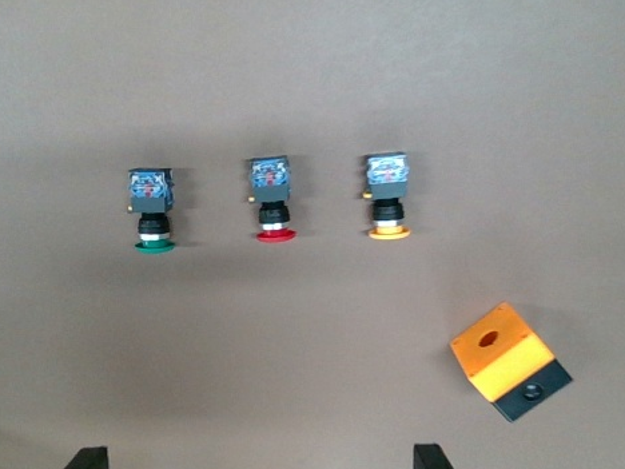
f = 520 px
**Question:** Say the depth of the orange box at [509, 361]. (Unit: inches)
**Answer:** roughly 18 inches

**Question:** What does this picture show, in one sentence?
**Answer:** Three push-button-like parts with green, red and yellow ends lie in a row on a plain grey surface, with a yellow, orange and black box below them to the right and two dark gripper tips at the bottom edge.

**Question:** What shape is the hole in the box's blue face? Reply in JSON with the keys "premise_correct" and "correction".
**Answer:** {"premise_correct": false, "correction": "The box has no blue face; the face with the round hole is orange."}

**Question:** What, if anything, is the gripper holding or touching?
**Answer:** The gripper is not holding or touching anything.

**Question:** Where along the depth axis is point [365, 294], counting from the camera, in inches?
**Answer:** roughly 21 inches

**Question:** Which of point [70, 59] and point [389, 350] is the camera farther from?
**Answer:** point [389, 350]

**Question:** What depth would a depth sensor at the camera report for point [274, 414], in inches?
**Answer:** roughly 22 inches

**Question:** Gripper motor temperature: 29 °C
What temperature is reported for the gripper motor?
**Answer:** The gripper motor temperature is 29 °C.

